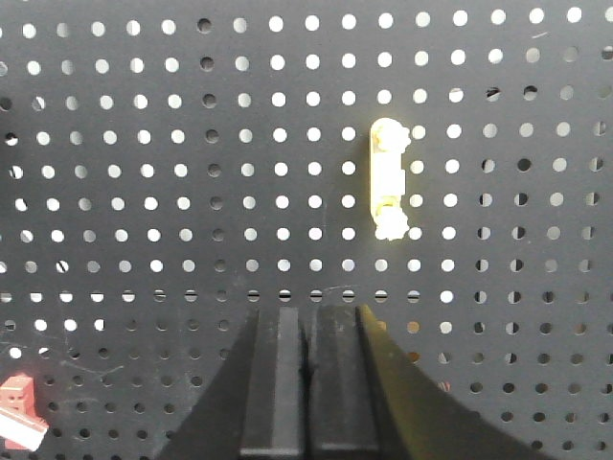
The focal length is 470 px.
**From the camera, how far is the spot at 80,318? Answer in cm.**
24.5cm

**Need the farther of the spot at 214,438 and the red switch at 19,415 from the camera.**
the red switch at 19,415

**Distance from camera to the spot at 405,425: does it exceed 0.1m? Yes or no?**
no

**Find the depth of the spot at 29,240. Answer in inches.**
9.3in

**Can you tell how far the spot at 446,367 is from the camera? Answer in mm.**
238mm

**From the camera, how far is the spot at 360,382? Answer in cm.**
8.6cm

